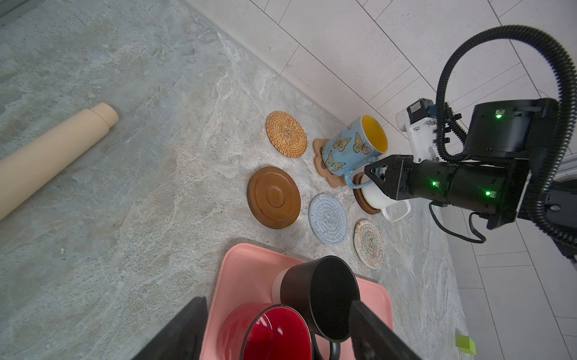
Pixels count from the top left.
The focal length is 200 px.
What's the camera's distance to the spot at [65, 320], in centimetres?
approx. 19.8 cm
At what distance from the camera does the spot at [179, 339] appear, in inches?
approx. 2.7 in
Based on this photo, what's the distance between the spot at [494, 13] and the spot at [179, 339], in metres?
approx. 0.636 m
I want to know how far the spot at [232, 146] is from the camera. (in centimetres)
approx. 36.5 cm
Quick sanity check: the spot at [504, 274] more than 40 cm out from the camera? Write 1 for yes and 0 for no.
1
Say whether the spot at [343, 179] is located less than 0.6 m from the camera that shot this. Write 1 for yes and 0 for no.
1
